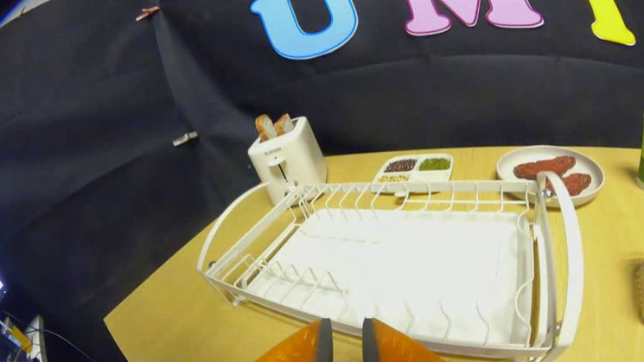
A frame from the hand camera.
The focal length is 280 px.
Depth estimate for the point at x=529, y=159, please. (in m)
Roughly 0.448 m.

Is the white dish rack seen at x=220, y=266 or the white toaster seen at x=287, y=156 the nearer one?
The white dish rack, it seems.

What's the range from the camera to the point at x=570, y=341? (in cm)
Its depth is about 8.5 cm.

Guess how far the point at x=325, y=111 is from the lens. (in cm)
I'd say 76.8 cm.

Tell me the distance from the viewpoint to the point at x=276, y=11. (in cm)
Close to 65.5 cm.

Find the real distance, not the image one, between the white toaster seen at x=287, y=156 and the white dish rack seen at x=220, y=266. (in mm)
They're about 263 mm apart.

